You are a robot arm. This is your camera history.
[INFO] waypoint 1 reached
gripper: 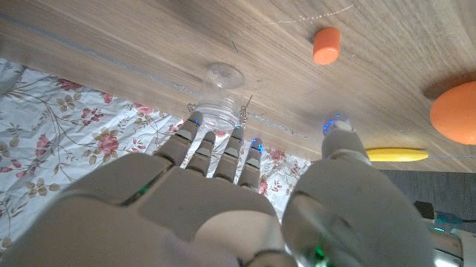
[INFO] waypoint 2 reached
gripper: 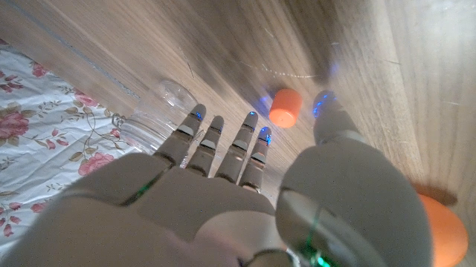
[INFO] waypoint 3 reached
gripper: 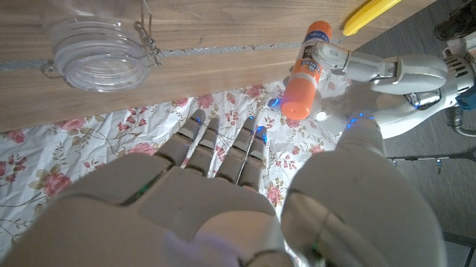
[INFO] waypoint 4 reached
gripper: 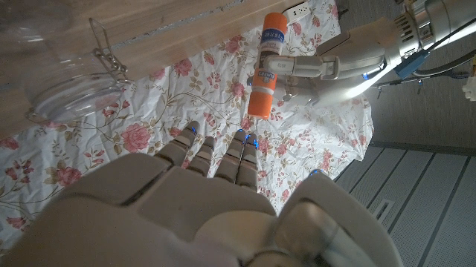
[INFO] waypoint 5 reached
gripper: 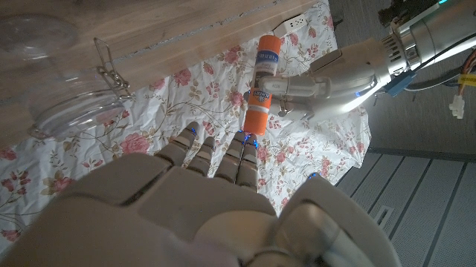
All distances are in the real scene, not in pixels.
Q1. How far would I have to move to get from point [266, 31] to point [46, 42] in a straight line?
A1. around 70.0 cm

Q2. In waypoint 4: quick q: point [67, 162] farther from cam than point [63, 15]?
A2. yes

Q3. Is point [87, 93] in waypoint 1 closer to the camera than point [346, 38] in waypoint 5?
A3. yes

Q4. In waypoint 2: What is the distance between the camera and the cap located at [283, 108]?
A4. around 14.6 cm

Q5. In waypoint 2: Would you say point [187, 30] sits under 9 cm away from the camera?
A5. no

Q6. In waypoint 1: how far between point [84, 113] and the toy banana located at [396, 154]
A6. around 92.1 cm

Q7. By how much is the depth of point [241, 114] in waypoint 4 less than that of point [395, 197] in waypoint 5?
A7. 79.7 cm

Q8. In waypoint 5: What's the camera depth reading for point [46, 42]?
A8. around 17.4 cm

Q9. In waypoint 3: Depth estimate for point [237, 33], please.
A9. around 32.3 cm

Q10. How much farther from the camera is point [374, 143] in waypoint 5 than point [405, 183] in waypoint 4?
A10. 49.7 cm

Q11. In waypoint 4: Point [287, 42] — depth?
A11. around 74.5 cm

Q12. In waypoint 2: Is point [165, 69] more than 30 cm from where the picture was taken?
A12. no

